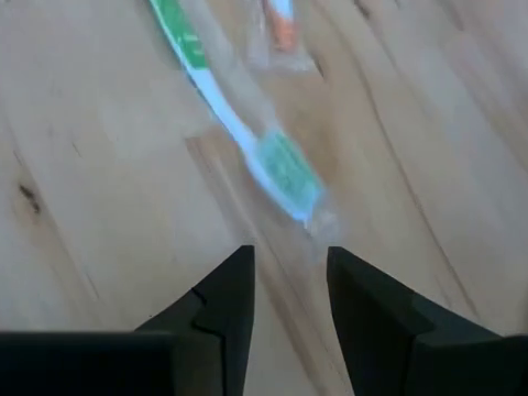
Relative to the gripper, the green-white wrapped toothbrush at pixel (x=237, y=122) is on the left.
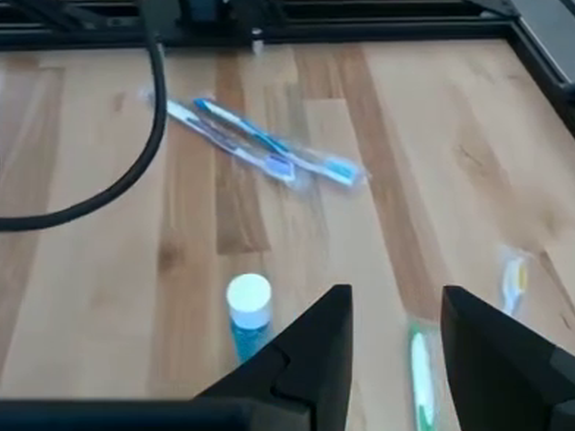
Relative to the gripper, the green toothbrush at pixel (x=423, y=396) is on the right.
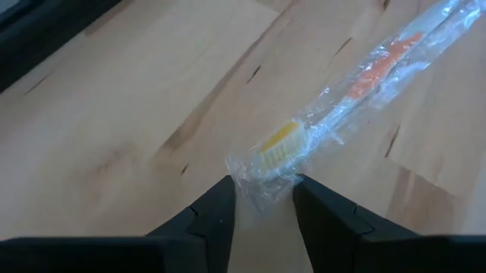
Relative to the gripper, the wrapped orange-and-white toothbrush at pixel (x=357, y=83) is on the right.
